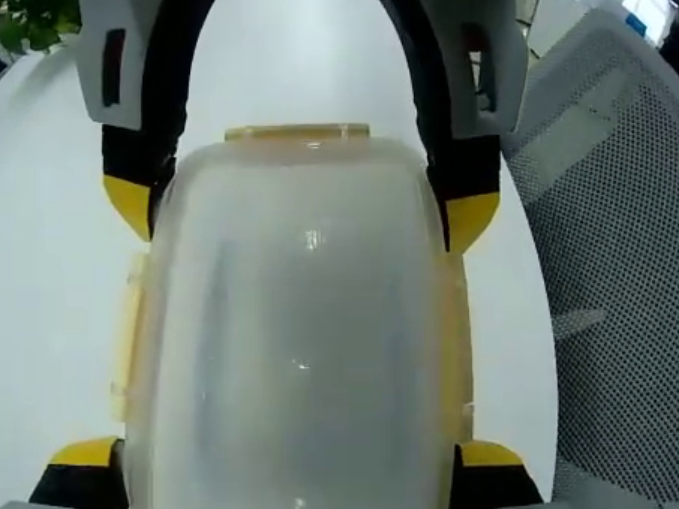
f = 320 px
The point at [93, 333] or the point at [197, 130], which one's closer? the point at [93, 333]
Looking at this photo, would you say the point at [116, 289] is nearer to the camera than the point at [480, 425]? no
Checking: how far is the point at [123, 292] from my camera right now? Use millimetres. 171 millimeters
Is the point at [294, 86] more than 600 millimeters from where the picture was taken? no
camera to the point at [526, 201] distance pls
Use millimetres. 233 millimeters
Estimate, in the real 3D scene, the distance from the point at [93, 333] to the point at [526, 201]. Use millimetres. 342 millimeters
what is distance between the point at [480, 425] and the point at [197, 130]
Use millimetres. 293 millimeters
